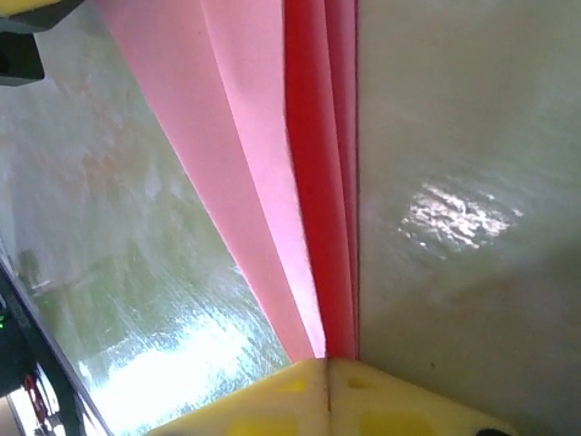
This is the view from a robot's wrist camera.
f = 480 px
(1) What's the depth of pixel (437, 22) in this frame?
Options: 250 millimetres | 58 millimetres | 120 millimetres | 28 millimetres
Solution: 58 millimetres
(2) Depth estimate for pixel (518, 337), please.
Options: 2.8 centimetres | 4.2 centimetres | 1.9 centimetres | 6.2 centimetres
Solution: 6.2 centimetres
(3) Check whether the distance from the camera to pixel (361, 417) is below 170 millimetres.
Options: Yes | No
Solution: Yes
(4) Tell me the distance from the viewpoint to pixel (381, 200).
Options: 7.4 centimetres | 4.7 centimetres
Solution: 7.4 centimetres
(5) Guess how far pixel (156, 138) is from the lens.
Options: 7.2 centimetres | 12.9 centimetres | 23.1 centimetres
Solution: 12.9 centimetres
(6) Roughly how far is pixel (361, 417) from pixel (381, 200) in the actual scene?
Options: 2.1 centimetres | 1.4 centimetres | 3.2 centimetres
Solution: 3.2 centimetres
